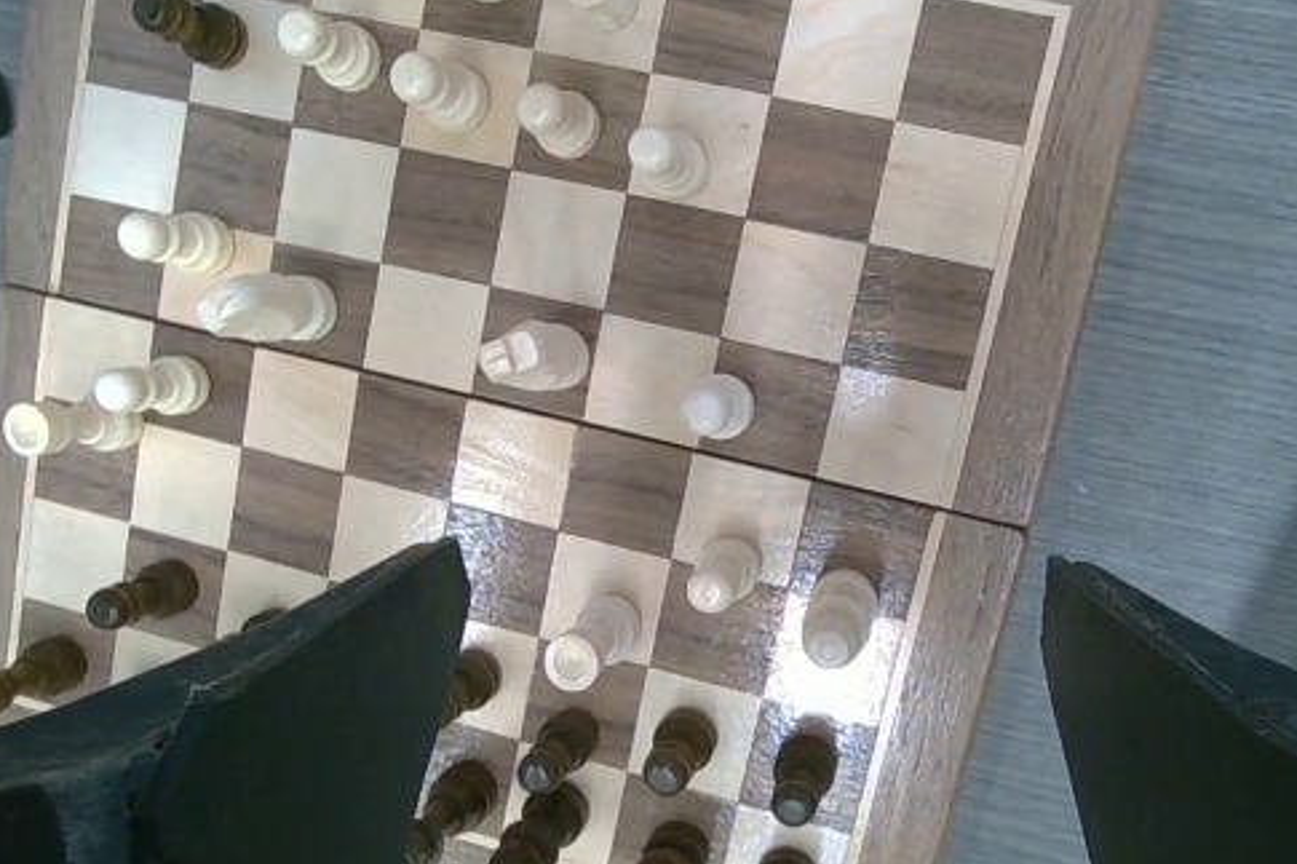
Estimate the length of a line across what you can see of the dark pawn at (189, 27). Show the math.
Physical span ≈ 2.7 cm
Edge pixels: (134, 9), (245, 46)
Span in the image = √((245 − 134)² + (46 − 9)²) = 117 px
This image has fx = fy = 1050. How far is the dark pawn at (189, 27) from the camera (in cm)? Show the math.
Depth = focal length × physical span / span in the image = 1050 × 2.7 / 117 = 24.2 cm
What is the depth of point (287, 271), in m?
0.274
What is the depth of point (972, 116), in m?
0.245
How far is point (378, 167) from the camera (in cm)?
26.7
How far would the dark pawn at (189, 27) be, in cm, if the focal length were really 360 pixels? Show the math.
Depth = focal length × physical span / span in the image = 360 × 2.7 / 117 = 8.3 cm
